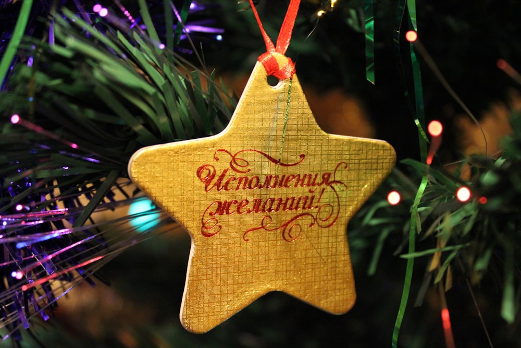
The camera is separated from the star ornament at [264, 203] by 0.226 m.
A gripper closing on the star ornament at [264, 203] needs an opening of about 0.073 m.
